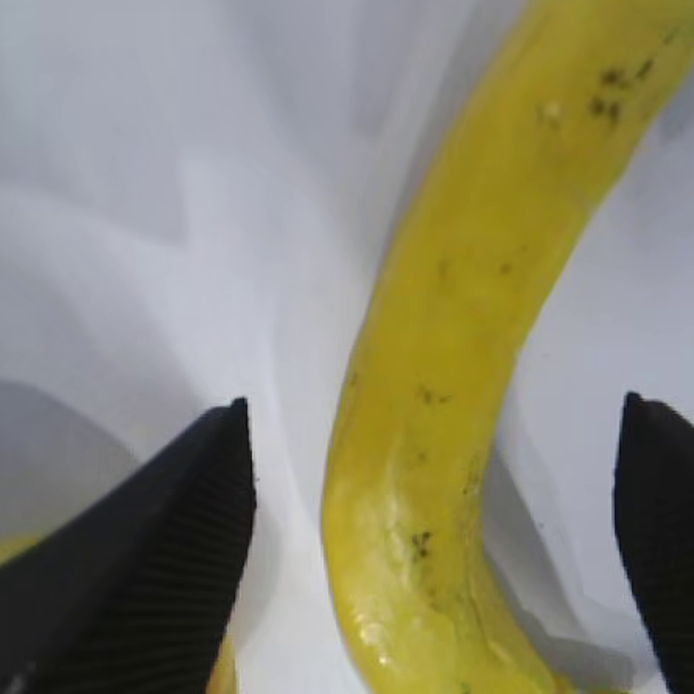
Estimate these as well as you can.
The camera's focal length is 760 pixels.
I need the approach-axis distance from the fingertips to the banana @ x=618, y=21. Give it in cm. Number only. 3.4
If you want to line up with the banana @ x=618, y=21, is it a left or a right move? right
